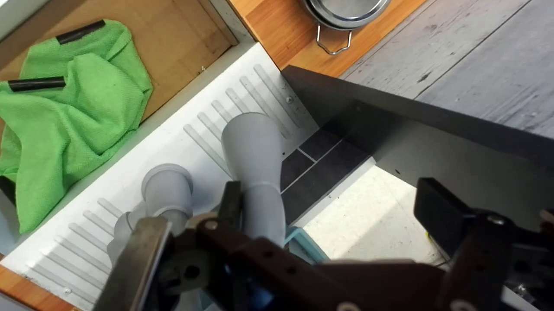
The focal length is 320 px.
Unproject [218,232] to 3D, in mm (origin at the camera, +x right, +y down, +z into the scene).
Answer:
(-20, 26, 109)

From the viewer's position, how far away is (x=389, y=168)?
0.244 metres

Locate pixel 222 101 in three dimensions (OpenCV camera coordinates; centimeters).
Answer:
(-5.4, -5.4, 31.8)

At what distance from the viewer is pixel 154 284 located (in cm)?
8.7

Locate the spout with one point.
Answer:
[264,211]

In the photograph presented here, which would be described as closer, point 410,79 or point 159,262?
point 159,262

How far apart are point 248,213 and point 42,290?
0.319 m

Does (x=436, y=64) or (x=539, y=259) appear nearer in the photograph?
(x=539, y=259)

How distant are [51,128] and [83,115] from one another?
0.111 ft

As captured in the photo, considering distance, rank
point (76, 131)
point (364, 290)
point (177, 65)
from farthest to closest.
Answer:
point (177, 65), point (76, 131), point (364, 290)

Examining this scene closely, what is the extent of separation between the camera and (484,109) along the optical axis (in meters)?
0.187

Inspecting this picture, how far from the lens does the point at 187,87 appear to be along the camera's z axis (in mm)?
394

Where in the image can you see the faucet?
(258, 166)

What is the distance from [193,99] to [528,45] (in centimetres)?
26.6

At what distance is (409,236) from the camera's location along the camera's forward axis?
1187mm

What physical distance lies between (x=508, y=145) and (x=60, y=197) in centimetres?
40.2

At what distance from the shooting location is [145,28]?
0.361 metres

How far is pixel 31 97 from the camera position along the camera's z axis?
324 mm

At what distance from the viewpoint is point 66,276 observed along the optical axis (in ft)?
1.092
